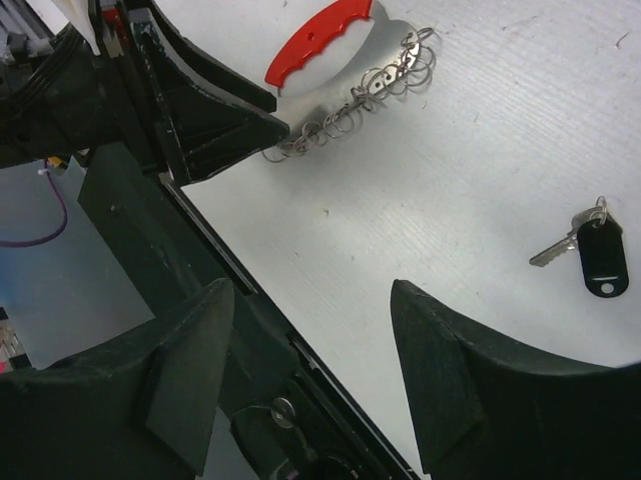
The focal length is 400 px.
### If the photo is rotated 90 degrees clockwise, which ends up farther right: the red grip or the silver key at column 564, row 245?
The red grip

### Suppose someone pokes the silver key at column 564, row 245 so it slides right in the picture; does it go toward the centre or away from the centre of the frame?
Away from the centre

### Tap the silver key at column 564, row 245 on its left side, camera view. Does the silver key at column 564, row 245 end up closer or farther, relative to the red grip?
Farther

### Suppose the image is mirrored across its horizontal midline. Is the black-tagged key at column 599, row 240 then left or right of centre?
Right

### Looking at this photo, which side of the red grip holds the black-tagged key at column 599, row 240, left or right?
Right

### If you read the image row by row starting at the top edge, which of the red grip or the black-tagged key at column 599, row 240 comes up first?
The red grip

